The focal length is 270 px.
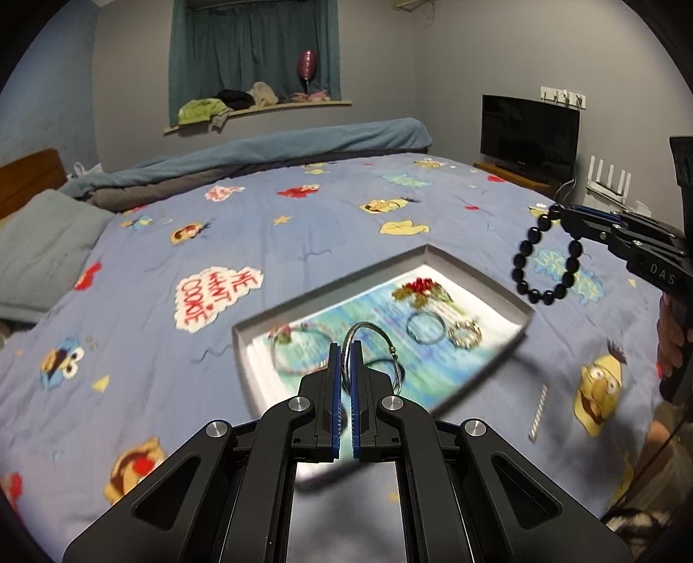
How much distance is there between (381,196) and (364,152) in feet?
1.95

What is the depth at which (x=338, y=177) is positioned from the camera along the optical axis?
0.85 m

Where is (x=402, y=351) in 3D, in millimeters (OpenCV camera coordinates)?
(60, 69, 275)

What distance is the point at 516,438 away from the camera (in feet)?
0.57

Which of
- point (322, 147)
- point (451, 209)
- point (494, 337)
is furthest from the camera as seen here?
point (322, 147)

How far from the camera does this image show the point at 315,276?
0.40 meters

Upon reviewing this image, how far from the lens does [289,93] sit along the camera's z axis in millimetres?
2205

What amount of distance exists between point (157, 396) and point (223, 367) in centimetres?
9.1

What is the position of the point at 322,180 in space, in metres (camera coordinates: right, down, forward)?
(-0.080, -0.350, 0.837)

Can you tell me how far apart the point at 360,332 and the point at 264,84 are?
2683mm

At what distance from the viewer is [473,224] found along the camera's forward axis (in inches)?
20.15

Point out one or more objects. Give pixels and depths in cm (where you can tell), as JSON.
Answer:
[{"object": "small metal bar", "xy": [538, 412], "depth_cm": 18.5}, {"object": "TV", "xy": [529, 134], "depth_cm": 111.0}, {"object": "black bead bracelet", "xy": [526, 268]}, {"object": "grey tray", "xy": [472, 270], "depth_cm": 32.4}, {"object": "blue cartoon-print sheet", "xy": [225, 242], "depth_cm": 51.2}, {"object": "thin silver bangle", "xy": [373, 331]}]

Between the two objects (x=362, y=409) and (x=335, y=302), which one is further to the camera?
(x=335, y=302)

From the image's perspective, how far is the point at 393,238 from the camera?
18.72 inches

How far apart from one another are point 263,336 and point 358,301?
0.13 meters

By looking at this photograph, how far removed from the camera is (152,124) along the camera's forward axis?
4.601 ft

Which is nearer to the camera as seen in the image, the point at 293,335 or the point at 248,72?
the point at 293,335

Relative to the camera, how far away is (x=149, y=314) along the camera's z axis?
1.085ft
